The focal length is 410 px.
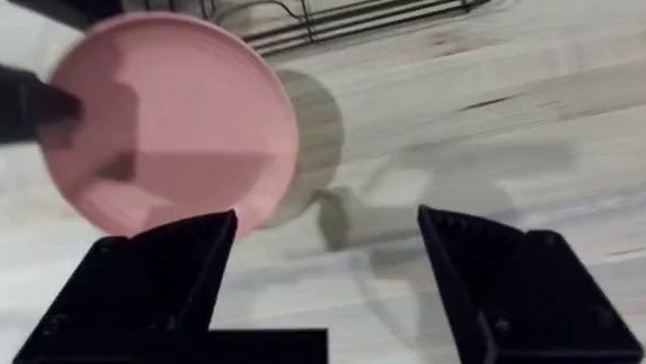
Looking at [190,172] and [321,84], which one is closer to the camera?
[190,172]

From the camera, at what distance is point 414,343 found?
0.422 m

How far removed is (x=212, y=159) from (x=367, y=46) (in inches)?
8.66

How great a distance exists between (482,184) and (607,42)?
0.187 meters

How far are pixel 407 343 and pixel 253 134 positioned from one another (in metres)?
0.272

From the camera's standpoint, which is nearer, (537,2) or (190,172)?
(190,172)

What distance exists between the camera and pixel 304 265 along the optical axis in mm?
438

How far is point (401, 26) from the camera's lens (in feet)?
1.408

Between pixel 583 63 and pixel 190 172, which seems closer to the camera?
pixel 190 172

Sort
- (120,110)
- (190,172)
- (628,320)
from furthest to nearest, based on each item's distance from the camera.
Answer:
(628,320) → (190,172) → (120,110)

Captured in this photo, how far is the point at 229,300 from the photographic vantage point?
44.9 cm

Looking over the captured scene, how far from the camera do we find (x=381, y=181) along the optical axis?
0.429 metres

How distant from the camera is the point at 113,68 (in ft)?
0.893

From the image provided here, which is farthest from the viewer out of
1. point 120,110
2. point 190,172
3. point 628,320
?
point 628,320

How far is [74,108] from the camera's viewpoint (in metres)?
0.268

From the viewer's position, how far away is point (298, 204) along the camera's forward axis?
44.0 cm

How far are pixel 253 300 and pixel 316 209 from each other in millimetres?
122

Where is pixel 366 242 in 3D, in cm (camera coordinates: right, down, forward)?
(4.6, 6.4, 43.0)

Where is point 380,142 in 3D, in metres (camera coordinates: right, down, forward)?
(0.060, -0.042, 0.430)

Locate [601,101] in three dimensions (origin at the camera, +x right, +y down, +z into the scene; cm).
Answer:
(27.6, -8.0, 40.3)

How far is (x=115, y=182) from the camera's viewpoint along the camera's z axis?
0.998 feet

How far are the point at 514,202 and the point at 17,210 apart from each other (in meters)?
0.566

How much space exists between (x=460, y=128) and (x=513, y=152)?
0.058 meters
